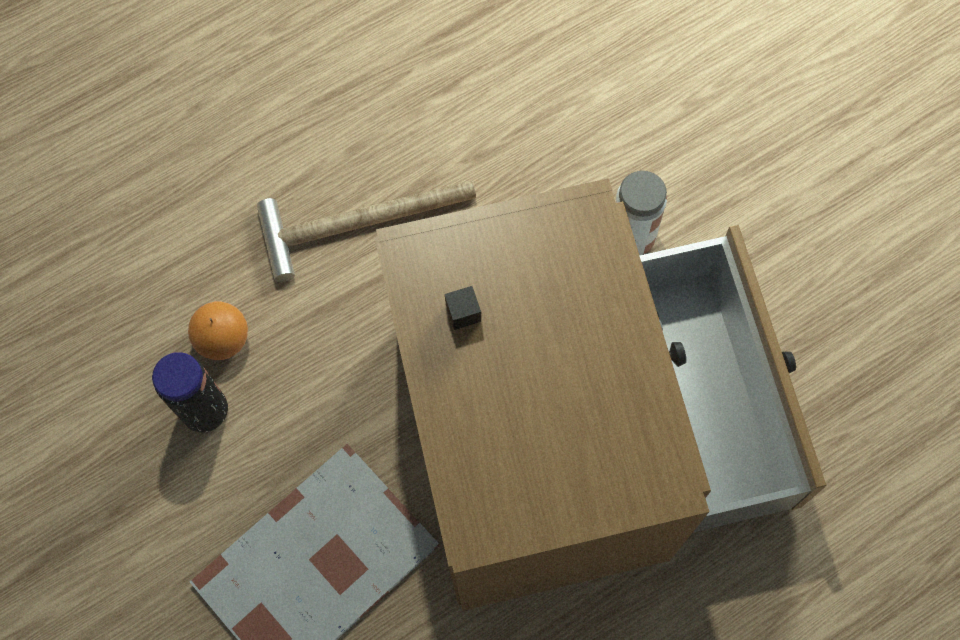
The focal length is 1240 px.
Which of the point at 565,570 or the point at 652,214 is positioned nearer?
the point at 565,570

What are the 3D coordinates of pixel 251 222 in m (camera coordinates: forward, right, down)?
(1.648, -0.304, -0.130)

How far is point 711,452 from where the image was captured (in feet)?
4.96

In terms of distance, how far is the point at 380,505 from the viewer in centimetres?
150.5

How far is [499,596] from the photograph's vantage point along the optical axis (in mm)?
1425

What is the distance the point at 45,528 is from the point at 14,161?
0.51 m

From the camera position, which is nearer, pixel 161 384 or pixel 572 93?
pixel 161 384

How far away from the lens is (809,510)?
59.24 inches

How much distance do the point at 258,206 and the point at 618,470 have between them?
66.6 centimetres

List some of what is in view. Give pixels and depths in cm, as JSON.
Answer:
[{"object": "jar", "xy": [643, 206], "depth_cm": 149.6}, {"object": "block", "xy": [463, 307], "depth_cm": 124.8}]

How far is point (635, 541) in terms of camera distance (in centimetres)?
127.2

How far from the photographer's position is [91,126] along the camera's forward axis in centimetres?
170.1

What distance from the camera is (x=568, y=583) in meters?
1.46

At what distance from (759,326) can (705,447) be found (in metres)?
0.17

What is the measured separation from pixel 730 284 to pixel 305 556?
609 mm

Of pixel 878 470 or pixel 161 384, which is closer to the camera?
pixel 161 384

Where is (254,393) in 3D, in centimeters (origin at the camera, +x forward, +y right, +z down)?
(156.6, -28.5, 9.3)

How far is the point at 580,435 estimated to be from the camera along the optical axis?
123.2cm
